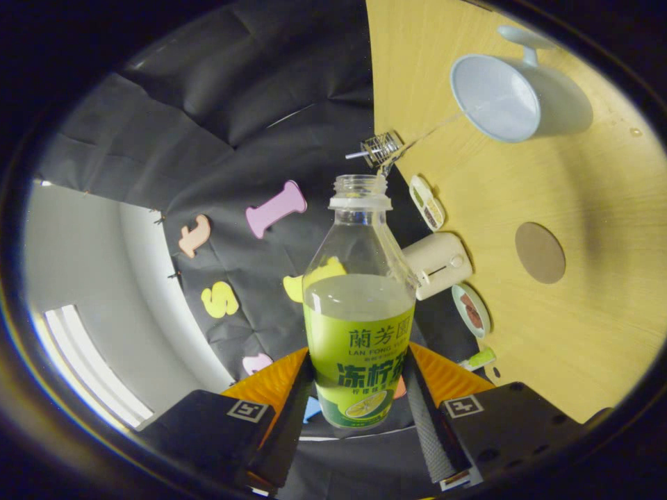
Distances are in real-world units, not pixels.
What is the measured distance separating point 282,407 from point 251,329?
106.7 centimetres

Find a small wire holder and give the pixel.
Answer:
[382, 148]

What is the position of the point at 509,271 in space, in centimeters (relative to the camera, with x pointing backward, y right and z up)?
(-36.7, 37.4, -5.0)

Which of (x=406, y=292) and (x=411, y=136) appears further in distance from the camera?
(x=411, y=136)

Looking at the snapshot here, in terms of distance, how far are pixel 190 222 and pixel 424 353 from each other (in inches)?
48.82

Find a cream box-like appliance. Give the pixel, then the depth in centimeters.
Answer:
(439, 264), 53.4 centimeters

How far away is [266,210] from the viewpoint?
0.888 m

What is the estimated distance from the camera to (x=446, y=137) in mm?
358

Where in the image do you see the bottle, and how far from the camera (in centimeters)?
(359, 305), 9.7 centimeters

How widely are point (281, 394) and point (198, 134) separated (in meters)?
1.063

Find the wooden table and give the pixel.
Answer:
(623, 229)

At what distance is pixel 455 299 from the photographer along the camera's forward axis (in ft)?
2.283

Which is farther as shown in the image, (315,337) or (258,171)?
(258,171)

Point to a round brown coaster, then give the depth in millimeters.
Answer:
(540, 252), 234 millimeters

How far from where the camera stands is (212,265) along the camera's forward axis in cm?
100.4

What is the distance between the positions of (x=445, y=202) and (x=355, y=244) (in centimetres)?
58.2

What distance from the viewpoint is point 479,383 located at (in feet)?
0.229

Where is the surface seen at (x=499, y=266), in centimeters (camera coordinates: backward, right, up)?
(-40.7, 37.8, -4.1)

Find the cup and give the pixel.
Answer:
[504,97]

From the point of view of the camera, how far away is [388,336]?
0.099 m

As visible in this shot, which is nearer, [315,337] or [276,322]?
[315,337]

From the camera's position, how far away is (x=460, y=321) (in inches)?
27.66

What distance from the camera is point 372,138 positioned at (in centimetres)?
55.0
